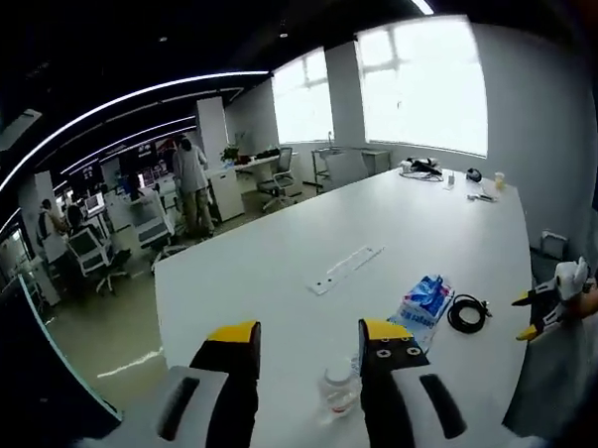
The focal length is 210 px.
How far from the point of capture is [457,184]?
1.202 meters

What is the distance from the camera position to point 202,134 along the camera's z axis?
4773 millimetres

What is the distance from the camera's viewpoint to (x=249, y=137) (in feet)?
18.514

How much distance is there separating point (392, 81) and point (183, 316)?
312.8cm

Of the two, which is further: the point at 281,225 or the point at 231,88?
the point at 231,88

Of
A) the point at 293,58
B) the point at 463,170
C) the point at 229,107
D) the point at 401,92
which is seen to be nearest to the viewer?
the point at 463,170

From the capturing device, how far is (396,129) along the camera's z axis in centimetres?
241.1

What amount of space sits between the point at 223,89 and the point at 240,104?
101.0 cm

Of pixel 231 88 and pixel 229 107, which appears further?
pixel 229 107

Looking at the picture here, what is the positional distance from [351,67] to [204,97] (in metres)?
4.096

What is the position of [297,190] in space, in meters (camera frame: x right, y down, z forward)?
(-0.042, -0.657, 4.101)

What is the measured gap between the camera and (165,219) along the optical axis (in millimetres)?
1988

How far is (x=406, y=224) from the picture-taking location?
2.628 feet

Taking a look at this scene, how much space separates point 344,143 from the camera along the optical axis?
3.219 m

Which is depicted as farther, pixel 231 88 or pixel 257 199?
pixel 231 88

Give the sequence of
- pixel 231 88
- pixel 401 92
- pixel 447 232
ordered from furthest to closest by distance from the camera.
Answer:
pixel 231 88 > pixel 401 92 > pixel 447 232

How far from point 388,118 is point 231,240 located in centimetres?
265.4

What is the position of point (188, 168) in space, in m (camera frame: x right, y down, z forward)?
(-1.351, -0.672, 2.242)

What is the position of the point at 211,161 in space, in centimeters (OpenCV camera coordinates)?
(-236.4, -169.4, 511.7)

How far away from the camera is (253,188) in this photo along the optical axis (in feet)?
15.466

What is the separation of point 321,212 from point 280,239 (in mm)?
288

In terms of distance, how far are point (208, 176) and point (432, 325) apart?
3.066m

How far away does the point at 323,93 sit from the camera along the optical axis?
3.181m
